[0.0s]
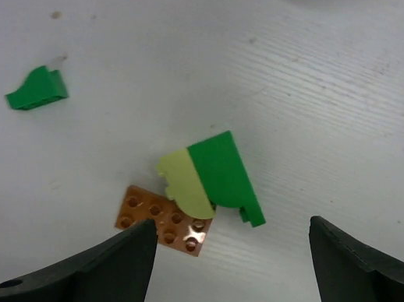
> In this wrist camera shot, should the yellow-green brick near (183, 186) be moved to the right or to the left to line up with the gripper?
right
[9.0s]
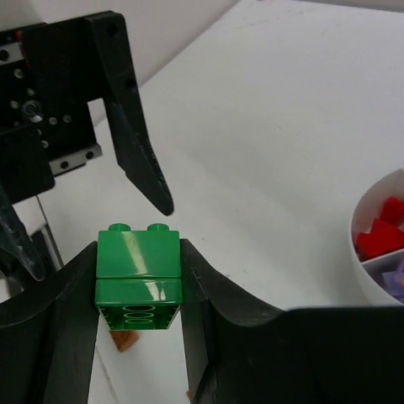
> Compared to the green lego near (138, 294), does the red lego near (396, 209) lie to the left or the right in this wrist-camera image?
right
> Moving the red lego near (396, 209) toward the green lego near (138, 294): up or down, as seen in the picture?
down
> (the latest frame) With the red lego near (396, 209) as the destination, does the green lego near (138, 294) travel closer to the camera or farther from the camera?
farther
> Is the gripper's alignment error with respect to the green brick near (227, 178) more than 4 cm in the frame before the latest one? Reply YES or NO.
NO
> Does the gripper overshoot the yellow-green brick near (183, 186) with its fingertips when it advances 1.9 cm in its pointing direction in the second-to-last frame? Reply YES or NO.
NO
